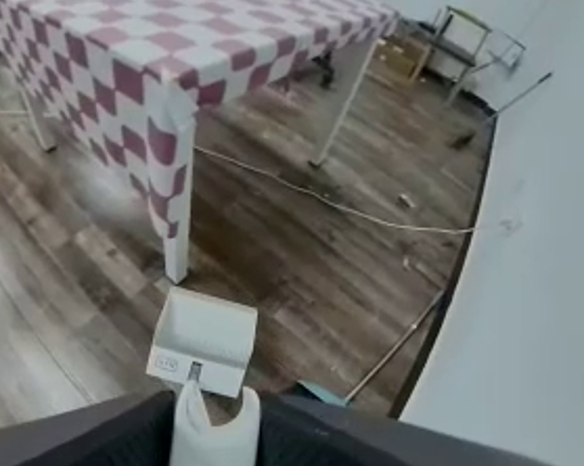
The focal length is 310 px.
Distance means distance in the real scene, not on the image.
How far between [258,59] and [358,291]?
2.957 ft

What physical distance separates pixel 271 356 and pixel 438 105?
236.1cm

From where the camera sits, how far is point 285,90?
1.875 metres

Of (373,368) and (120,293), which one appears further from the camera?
(373,368)

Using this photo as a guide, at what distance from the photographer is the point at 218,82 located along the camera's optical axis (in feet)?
1.548

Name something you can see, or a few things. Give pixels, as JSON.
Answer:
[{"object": "white box", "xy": [204, 337]}]

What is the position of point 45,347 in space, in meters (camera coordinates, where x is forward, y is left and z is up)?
(0.725, 0.720, -0.351)

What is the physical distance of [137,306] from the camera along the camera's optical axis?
0.901m

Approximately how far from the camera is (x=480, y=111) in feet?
8.757

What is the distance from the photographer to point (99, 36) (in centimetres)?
42.2

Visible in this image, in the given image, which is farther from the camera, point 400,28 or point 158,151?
point 400,28

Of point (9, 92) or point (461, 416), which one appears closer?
point (461, 416)

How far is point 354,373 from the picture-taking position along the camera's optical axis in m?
1.004

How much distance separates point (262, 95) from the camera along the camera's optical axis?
1784 mm

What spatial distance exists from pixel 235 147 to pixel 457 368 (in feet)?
4.041

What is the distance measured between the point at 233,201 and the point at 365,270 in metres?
0.588

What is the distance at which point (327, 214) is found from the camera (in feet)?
4.480

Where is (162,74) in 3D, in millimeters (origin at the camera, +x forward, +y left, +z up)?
(387, 171, 225)
